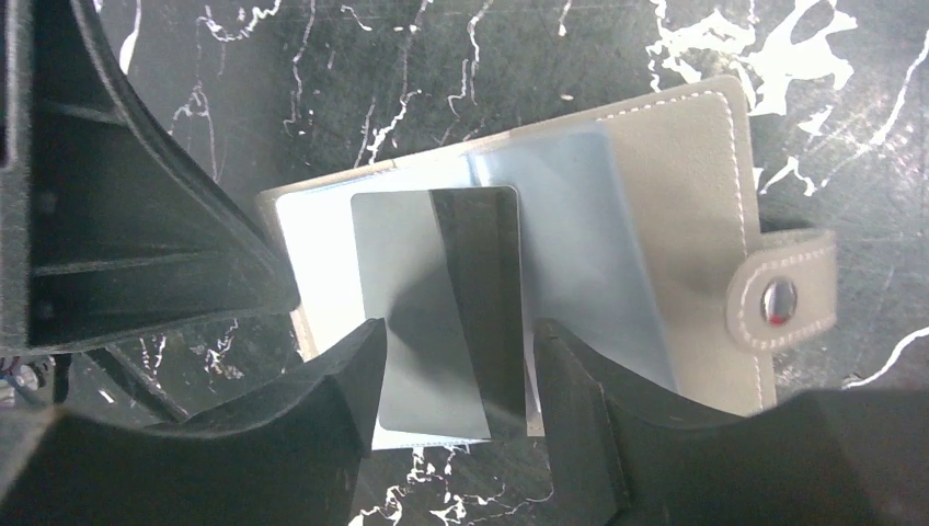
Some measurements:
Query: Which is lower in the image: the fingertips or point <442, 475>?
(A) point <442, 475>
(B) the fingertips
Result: A
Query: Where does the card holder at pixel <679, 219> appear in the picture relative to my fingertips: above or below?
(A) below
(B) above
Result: B
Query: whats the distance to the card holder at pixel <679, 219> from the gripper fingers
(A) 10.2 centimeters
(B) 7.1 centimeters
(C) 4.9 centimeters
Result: B
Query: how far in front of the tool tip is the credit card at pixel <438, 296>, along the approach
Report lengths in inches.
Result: 0.4 inches
